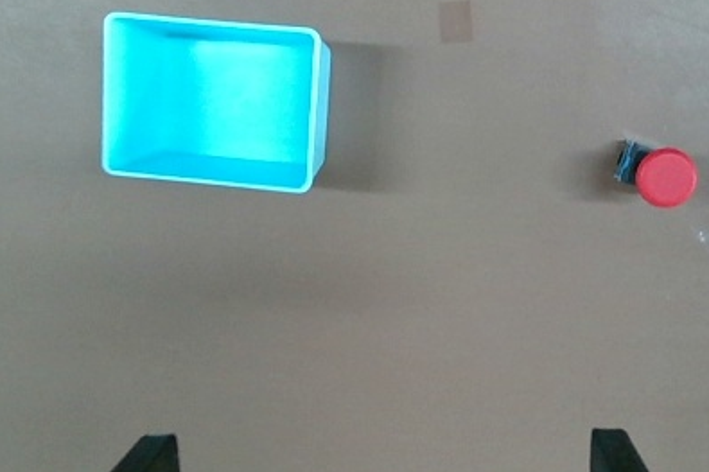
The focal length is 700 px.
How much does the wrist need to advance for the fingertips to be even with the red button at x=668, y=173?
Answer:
28.3 cm
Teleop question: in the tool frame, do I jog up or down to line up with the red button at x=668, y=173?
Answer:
up
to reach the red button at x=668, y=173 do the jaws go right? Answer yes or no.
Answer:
yes
